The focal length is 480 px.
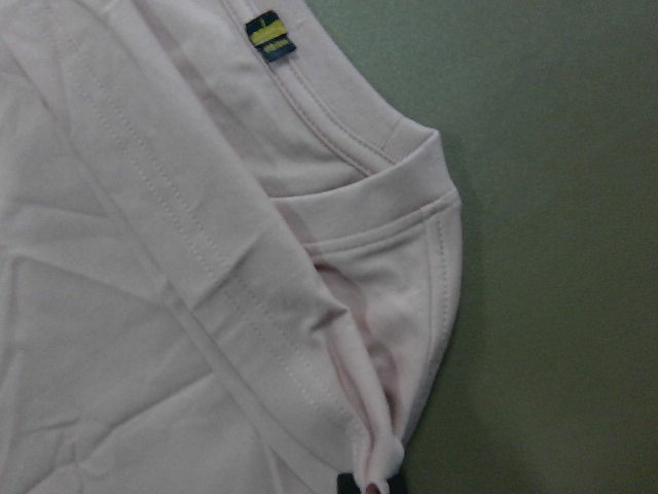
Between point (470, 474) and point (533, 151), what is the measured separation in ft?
0.348

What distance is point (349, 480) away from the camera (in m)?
0.143

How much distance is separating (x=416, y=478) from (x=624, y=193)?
0.113 meters

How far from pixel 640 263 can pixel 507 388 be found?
58 mm

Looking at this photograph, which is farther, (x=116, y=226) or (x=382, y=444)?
(x=116, y=226)

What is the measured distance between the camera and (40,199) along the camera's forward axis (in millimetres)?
166

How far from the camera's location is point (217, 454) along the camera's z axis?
158mm

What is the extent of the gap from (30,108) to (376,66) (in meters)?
0.122

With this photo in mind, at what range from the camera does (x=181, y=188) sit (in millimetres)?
160

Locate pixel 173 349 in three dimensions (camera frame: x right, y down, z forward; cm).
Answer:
(-5.3, 3.5, 16.0)

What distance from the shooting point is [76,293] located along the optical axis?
0.164 metres

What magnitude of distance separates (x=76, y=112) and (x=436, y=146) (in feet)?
0.406

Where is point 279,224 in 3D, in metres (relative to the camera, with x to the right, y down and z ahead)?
(-0.017, -0.007, 0.155)

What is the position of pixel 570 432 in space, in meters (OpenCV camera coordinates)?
(0.076, 0.060, 0.151)

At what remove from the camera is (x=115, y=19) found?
0.543 feet

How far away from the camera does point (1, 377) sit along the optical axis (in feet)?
0.541

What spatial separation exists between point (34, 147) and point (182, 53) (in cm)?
6.2

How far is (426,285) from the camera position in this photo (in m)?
0.153

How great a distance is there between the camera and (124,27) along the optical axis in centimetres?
16.5
